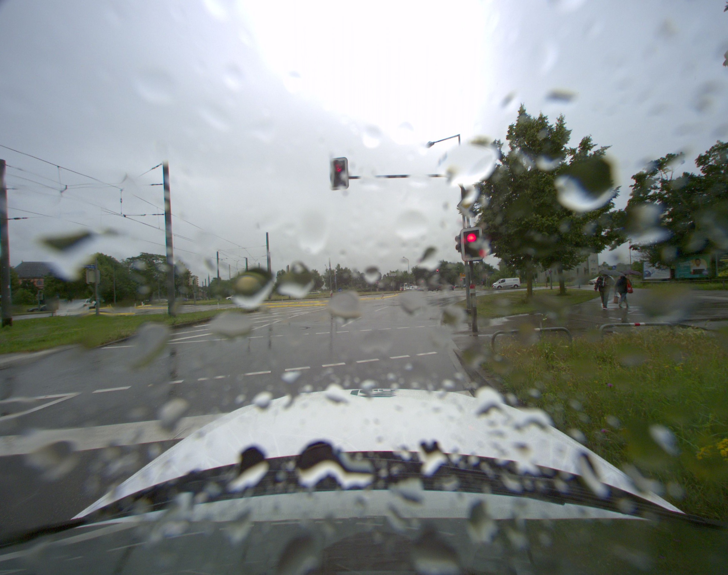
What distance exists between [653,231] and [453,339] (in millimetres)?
44049

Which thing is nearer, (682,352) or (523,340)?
(682,352)

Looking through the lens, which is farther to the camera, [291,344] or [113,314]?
[113,314]

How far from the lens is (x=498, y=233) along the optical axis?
679 inches

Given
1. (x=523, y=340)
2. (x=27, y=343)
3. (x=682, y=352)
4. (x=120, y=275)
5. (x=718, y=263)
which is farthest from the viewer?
(x=120, y=275)

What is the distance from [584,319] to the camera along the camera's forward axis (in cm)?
916

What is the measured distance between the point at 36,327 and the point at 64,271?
180ft

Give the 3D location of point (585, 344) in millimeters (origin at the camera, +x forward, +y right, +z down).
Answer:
(5038, 3997, 1060)

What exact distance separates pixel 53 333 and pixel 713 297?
3126cm

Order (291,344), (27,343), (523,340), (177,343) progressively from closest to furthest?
(523,340), (291,344), (177,343), (27,343)

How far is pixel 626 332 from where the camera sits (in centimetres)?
546

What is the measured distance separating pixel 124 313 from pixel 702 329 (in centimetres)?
3053

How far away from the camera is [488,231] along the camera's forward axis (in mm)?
15726

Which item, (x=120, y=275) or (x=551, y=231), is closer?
(x=551, y=231)

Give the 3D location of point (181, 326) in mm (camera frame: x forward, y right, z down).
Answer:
(10950, -7524, 1596)

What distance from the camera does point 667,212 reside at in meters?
35.8

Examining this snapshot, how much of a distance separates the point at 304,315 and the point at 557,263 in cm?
2241

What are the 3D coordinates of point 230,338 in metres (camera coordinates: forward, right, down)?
(8.24, -4.20, 1.57)

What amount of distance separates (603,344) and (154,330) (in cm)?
1248

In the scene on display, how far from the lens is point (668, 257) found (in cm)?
3443

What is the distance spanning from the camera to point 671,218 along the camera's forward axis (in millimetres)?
33782

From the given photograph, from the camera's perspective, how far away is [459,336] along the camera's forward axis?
26.0 feet

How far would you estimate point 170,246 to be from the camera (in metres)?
14.6
